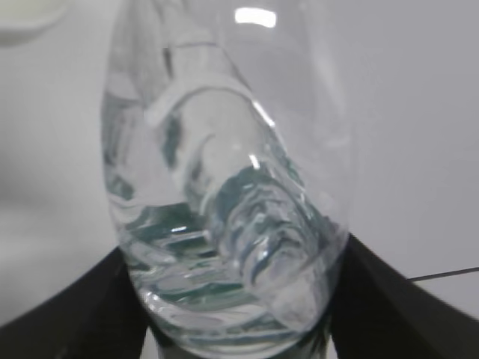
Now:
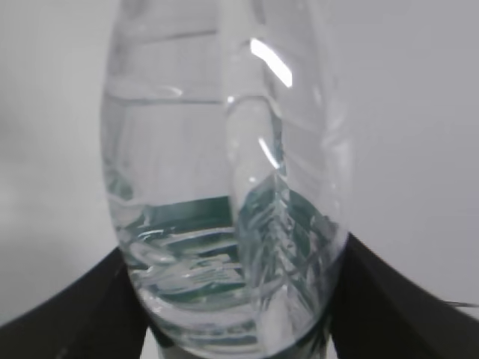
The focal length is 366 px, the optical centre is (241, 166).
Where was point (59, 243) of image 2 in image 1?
hidden
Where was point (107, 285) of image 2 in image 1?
on the gripper
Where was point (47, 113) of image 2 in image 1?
[90, 172]
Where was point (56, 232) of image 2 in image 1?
hidden
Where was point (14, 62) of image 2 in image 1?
[48, 137]
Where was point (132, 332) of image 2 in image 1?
on the gripper
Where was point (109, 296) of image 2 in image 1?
on the gripper
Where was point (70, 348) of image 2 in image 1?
on the gripper
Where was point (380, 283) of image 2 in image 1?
on the gripper
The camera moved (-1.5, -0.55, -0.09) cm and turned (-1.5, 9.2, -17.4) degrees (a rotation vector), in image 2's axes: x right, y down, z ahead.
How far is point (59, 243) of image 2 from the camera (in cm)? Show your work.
In image 1: hidden, so can't triangulate
Depth: about 23.7 cm
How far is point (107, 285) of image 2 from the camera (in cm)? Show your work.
In image 1: it moves with the camera, so can't triangulate
Depth: about 8.2 cm
